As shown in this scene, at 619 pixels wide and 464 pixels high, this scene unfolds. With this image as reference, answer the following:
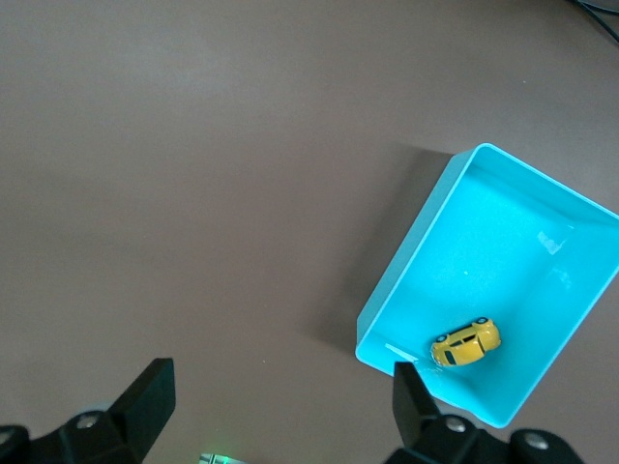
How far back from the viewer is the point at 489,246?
564 mm

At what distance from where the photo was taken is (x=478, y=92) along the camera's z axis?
52.6 centimetres

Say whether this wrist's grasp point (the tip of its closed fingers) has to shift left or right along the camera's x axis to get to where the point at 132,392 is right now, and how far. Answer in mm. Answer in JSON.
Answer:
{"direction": "left", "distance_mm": 48}

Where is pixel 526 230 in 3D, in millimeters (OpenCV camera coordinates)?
(322, -4, 558)

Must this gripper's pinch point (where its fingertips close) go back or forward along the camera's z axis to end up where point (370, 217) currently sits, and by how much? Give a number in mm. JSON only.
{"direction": "forward", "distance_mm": 399}

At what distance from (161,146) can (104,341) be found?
0.334 m

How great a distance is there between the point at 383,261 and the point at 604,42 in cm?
42.7

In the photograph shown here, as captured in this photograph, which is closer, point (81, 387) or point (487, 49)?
point (487, 49)

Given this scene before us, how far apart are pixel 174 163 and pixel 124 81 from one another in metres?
0.135

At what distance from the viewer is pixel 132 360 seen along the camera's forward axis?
61.5 cm

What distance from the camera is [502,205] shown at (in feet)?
1.812

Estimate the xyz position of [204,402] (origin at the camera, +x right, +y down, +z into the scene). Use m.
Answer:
(-0.180, 0.285, 0.626)

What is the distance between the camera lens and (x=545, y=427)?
0.620 meters

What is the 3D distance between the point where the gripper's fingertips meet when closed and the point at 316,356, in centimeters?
46.3

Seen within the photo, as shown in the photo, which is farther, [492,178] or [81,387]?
[81,387]

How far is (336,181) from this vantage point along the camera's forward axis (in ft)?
1.817

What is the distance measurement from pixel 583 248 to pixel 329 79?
1.362ft

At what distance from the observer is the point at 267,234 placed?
1.872ft

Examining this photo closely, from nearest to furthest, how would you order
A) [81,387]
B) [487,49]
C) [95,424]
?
1. [95,424]
2. [487,49]
3. [81,387]

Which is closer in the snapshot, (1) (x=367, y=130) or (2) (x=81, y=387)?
(1) (x=367, y=130)

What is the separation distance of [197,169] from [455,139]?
0.379m

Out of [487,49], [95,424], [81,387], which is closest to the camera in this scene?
[95,424]

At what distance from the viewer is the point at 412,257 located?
1.478ft

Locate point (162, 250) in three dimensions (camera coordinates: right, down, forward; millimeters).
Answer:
(-232, 27, 579)

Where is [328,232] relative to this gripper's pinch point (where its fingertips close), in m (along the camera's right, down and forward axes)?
(0.036, -0.061, 0.404)

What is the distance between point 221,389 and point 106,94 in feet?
1.613

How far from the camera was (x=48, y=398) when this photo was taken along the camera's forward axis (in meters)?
0.632
